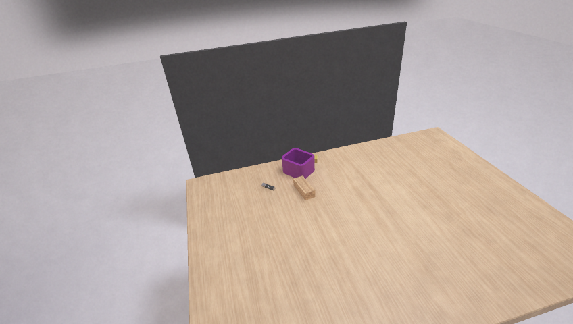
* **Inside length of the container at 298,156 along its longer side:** 84 mm
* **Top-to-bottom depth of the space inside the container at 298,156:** 55 mm
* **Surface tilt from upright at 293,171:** 0°
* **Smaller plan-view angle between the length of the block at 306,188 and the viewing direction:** 22°
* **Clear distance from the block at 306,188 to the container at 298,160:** 15 mm
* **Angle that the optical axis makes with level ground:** 35°
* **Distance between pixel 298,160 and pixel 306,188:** 194 mm
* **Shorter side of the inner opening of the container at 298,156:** 71 mm
